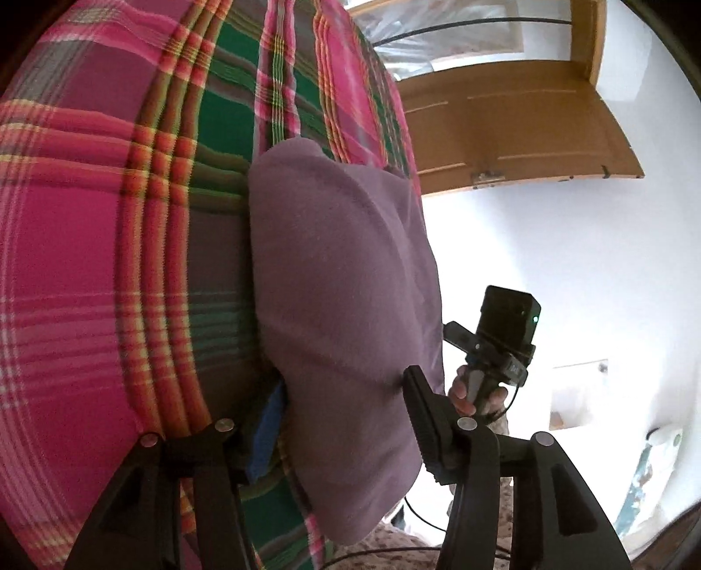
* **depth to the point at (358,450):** 10.9 centimeters
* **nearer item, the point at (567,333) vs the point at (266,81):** The point at (266,81)
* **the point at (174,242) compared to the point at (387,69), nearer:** The point at (174,242)
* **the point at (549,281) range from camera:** 130.8 centimeters
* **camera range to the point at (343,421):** 11.0 centimeters
